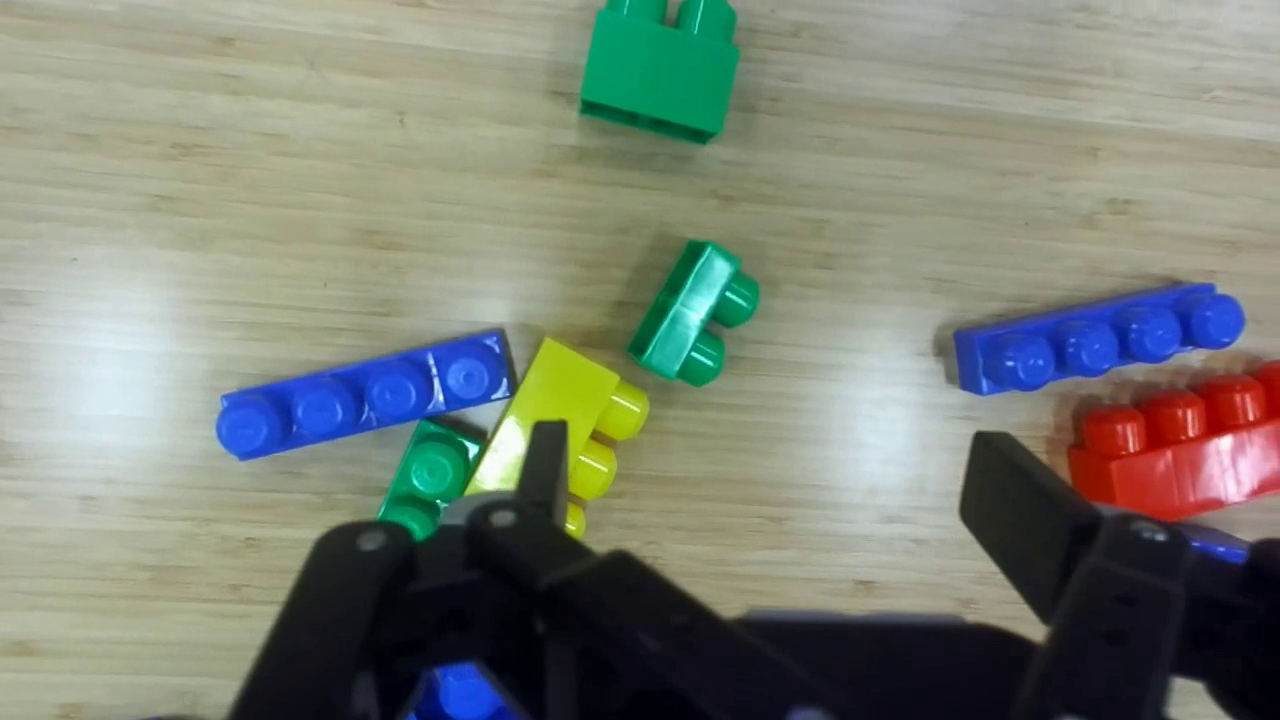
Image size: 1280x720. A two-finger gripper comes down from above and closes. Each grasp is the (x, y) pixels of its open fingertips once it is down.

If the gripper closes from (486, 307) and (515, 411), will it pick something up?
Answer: No

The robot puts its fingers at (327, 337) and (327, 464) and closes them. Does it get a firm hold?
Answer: Yes

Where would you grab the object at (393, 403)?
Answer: [[364, 336], [394, 441]]

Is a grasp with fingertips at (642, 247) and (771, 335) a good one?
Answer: Yes

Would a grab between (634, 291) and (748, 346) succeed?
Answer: Yes

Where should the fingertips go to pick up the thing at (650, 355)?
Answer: [[639, 283], [748, 345]]

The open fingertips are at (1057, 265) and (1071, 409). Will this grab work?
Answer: Yes

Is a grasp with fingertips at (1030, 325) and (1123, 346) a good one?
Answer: No

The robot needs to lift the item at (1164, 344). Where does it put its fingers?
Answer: [[1071, 286], [1083, 384]]

